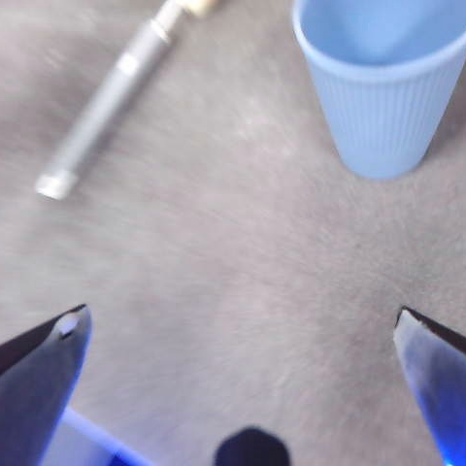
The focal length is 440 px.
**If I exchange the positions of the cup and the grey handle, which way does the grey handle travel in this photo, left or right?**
right

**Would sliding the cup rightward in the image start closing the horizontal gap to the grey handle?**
no

